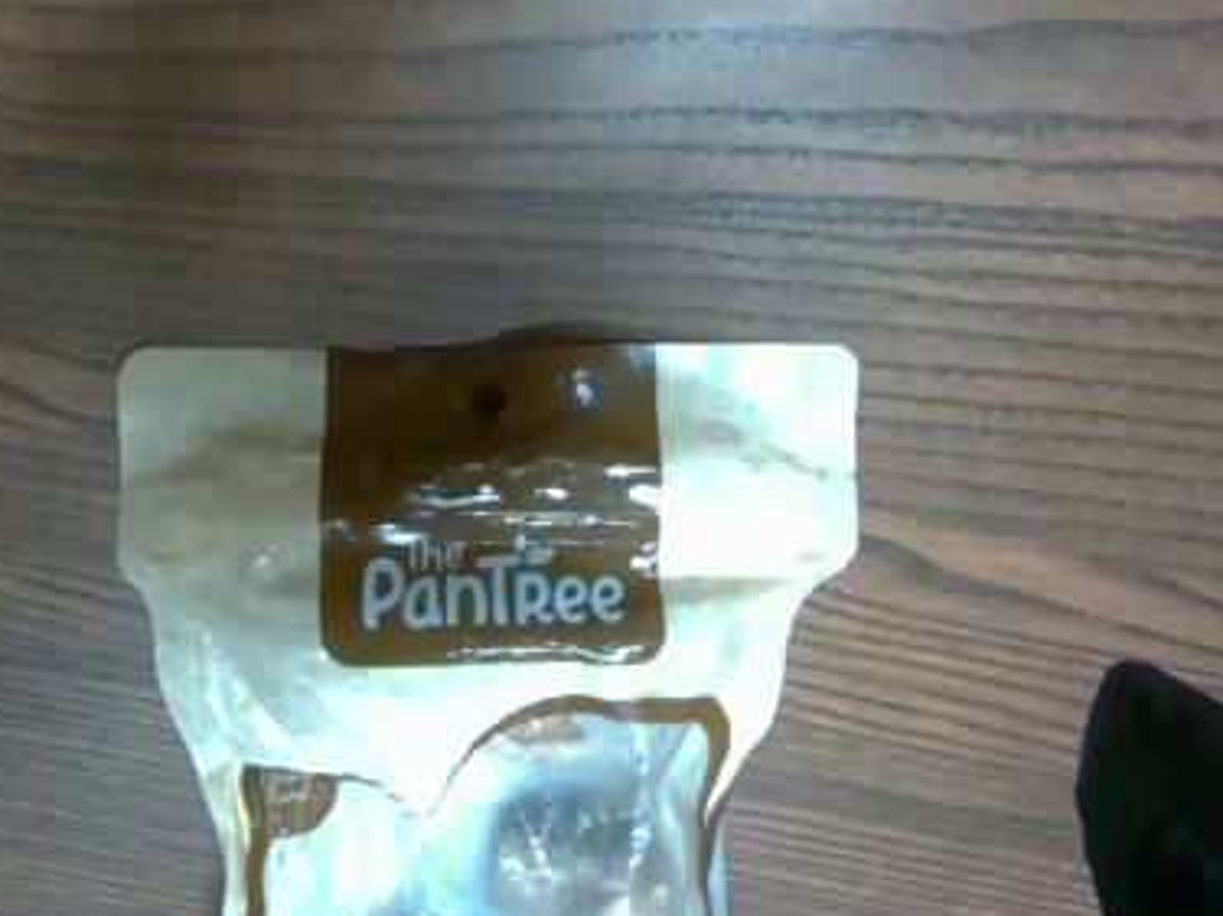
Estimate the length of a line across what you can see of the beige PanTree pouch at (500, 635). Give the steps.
Physical size: about 13.7 cm
Endpoints: (154, 635), (787, 635)
Apparent size = 787 - 154 = 633 px
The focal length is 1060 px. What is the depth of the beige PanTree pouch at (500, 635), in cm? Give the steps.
Depth = focal length * physical size / apparent size = 1060 * 13.7 / 633 = 22.9 cm
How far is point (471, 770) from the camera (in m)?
0.234
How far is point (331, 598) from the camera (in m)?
0.214
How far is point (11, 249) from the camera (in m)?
0.217
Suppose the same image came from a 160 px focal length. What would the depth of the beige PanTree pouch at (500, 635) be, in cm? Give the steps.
Depth = focal length * physical size / apparent size = 160 * 13.7 / 633 = 3.5 cm
